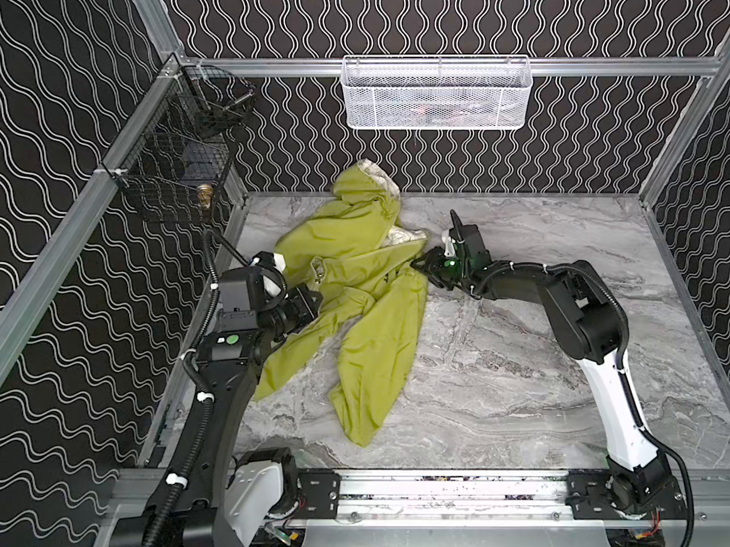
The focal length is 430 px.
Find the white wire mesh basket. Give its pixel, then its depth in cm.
(489, 98), 96.0 cm
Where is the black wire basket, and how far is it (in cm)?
(175, 158), 94.9 cm
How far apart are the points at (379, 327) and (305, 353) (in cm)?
17.2
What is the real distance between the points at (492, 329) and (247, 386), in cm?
56.8
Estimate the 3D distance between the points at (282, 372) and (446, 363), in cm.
34.3
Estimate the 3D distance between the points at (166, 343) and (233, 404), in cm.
53.0
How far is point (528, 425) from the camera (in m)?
0.840
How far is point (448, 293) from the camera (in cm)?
102.9
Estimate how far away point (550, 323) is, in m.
0.648
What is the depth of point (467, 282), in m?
0.859
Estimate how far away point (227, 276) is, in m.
0.621
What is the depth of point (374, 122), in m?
0.922
